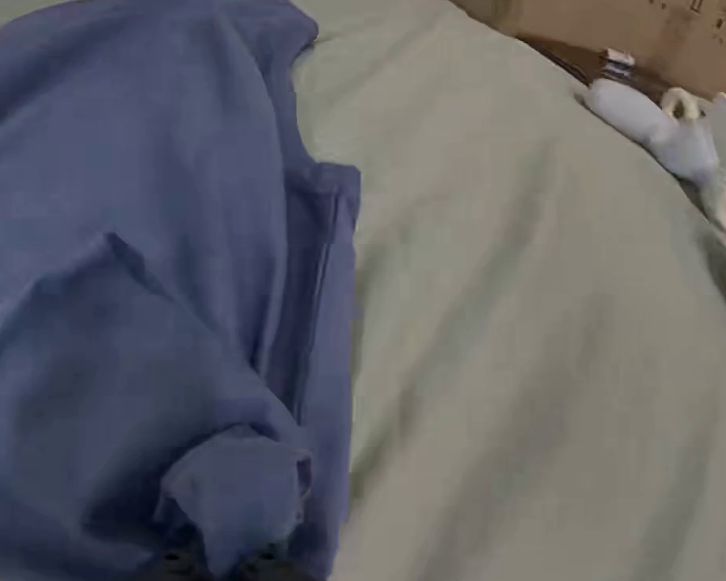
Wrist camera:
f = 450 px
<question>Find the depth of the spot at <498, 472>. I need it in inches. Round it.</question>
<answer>About 6 in from the camera.</answer>
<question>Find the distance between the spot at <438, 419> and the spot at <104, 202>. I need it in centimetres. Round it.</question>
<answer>16 cm</answer>
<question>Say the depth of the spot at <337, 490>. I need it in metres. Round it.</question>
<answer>I'd estimate 0.12 m.</answer>
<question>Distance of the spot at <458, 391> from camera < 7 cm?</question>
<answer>no</answer>
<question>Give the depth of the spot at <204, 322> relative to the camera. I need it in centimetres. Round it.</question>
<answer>Around 15 cm.</answer>
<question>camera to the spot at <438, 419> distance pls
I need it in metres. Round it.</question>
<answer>The spot at <438, 419> sits about 0.15 m away.</answer>
